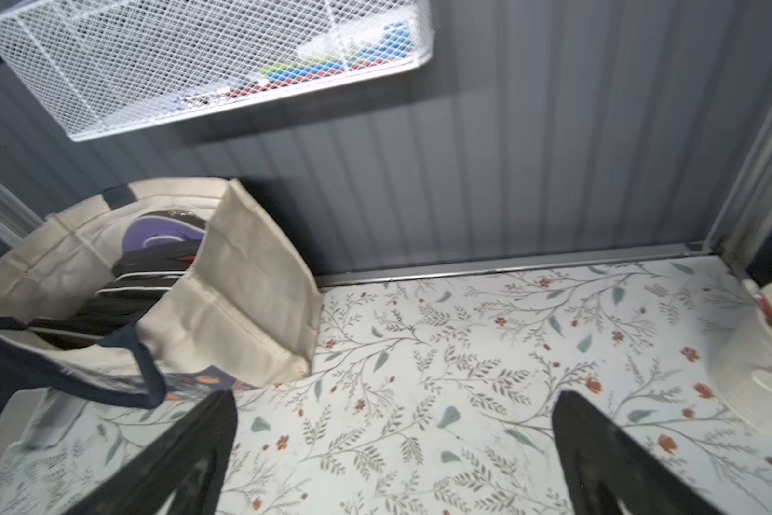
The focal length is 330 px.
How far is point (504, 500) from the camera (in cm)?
33.3
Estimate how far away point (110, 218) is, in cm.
47.7
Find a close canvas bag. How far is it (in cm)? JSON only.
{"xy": [227, 331], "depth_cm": 37.3}
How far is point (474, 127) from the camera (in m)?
0.416
